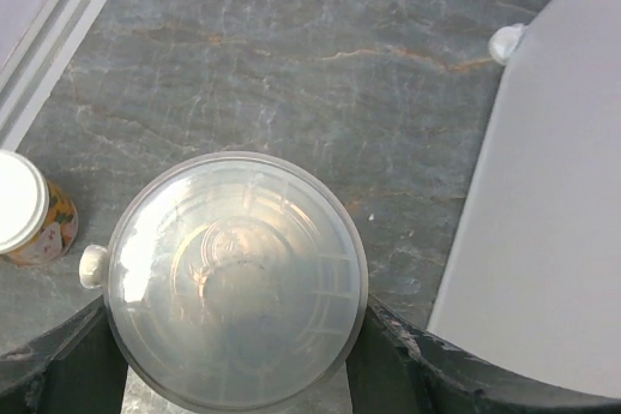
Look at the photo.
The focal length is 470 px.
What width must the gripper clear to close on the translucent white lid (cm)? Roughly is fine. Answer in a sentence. For the translucent white lid, the width is 7 cm.
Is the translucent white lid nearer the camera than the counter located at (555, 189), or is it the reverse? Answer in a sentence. For the translucent white lid versus the counter, closer to the camera is the translucent white lid.
